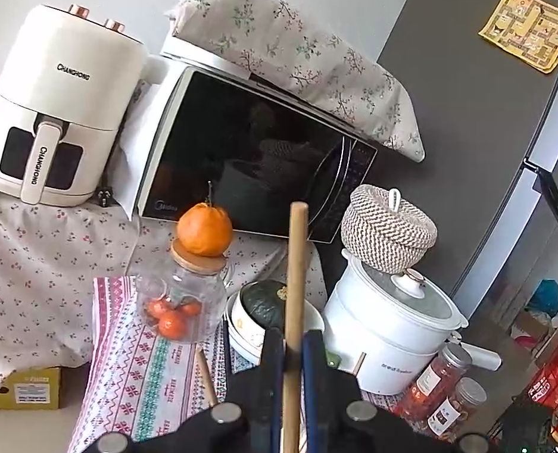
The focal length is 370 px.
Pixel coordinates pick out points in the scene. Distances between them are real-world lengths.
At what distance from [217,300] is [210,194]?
0.17m

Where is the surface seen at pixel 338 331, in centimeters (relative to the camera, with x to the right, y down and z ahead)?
(9.6, 17.1, 57.3)

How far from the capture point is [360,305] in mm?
547

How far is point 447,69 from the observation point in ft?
2.68

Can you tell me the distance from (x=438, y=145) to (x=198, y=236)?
0.64 m

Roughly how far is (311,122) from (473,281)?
1.605 feet

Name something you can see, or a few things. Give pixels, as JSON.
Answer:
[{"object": "wooden chopstick", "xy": [294, 290]}]

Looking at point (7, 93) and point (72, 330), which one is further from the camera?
point (72, 330)

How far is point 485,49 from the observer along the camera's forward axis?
73.4 centimetres

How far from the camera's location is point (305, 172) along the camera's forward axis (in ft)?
2.27

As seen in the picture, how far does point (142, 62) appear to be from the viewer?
0.52m

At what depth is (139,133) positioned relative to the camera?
21.33 inches

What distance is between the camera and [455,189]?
0.78 meters

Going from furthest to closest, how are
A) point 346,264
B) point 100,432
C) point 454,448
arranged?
point 346,264 > point 100,432 > point 454,448

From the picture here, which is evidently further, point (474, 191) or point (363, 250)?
point (474, 191)

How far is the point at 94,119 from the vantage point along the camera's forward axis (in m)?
0.48

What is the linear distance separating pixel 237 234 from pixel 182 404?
0.39m

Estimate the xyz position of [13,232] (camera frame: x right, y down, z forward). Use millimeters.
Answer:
(-409, 2, 457)
